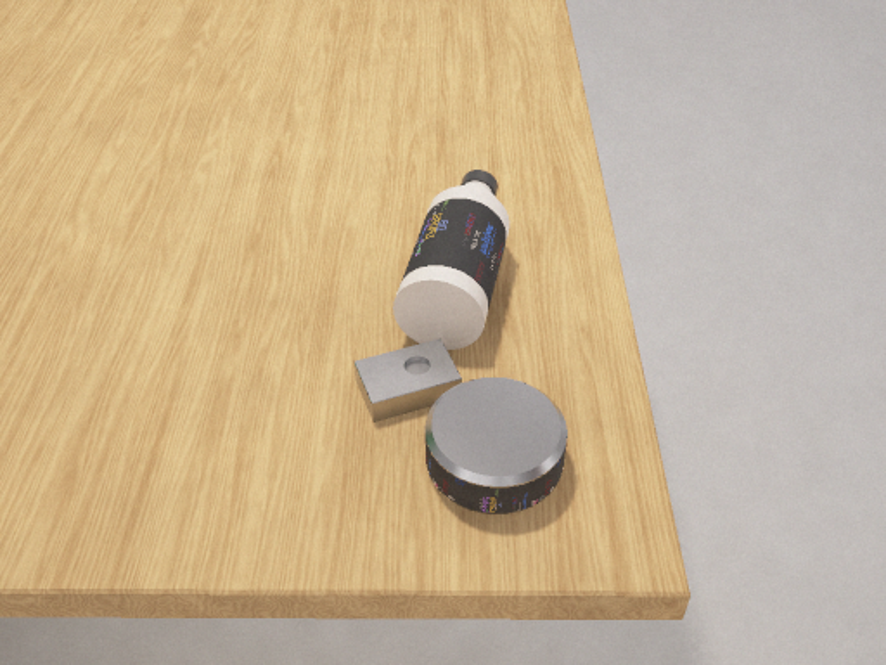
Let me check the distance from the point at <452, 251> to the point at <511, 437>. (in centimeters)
15cm.
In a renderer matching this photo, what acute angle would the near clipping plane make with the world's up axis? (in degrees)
44 deg.
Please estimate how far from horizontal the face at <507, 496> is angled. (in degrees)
90 deg.
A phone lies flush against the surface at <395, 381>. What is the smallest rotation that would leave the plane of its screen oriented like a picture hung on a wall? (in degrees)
90 deg.
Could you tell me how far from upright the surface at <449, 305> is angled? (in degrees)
0 deg.
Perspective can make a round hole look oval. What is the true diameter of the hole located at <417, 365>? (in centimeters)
2cm.
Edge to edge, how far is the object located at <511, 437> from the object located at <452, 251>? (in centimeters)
5cm.
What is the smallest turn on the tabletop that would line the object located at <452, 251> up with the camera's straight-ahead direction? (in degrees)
12 deg.
